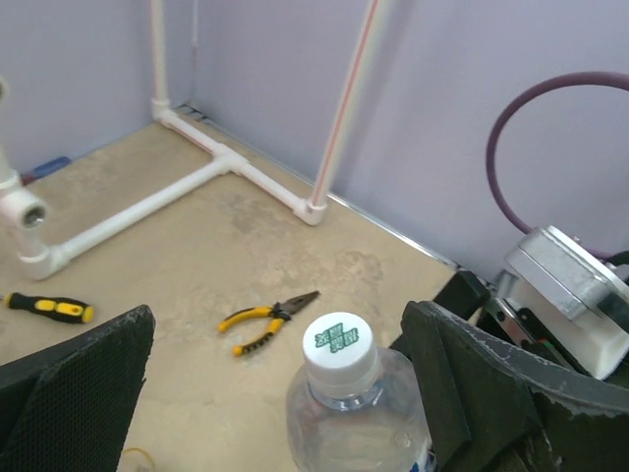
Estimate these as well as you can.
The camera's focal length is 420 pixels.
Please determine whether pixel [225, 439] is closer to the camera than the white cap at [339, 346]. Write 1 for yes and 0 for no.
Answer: 0
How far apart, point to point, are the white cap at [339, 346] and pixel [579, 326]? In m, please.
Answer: 0.115 metres.
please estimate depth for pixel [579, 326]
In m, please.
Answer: 0.195 metres.
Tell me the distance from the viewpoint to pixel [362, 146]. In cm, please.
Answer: 78.0 centimetres.
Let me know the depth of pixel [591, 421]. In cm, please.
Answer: 6.6 centimetres.
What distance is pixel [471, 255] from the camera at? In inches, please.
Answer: 30.8 inches.
